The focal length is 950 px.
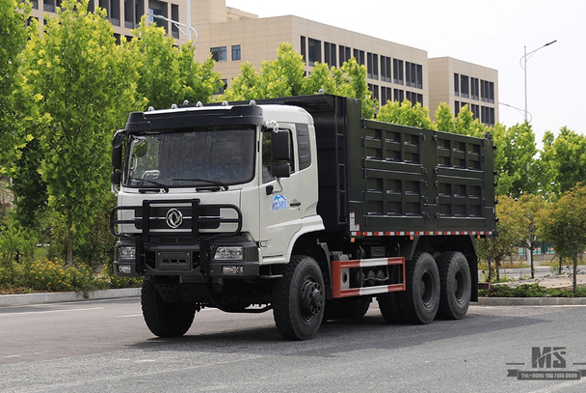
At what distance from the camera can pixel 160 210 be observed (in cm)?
1238

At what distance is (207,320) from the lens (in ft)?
56.0

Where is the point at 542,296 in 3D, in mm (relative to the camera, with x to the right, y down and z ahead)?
(5360, 2156, 20513)

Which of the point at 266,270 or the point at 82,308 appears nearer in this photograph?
the point at 266,270

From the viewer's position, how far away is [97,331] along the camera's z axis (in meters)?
15.0

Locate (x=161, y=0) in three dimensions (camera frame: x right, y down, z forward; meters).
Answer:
(-9.84, -14.63, 71.28)

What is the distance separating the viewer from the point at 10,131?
2465 centimetres

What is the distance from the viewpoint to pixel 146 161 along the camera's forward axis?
12823 mm

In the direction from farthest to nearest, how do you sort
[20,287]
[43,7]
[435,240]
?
[43,7] > [20,287] > [435,240]

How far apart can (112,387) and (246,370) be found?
63.7 inches

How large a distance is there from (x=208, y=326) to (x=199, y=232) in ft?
13.1

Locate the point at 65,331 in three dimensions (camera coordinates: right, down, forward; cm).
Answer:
(-359, 212, 1501)

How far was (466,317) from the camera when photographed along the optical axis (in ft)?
56.5

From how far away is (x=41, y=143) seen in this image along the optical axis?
2701 cm

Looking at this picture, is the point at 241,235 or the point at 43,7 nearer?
the point at 241,235

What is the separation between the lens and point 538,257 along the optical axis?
210ft

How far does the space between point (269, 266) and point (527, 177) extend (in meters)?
52.9

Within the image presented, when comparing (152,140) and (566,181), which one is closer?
(152,140)

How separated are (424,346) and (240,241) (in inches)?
107

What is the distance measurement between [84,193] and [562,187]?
170 ft

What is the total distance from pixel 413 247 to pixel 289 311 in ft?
12.4

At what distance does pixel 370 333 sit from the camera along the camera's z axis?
46.7 feet

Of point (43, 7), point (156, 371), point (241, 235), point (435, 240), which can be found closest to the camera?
point (156, 371)
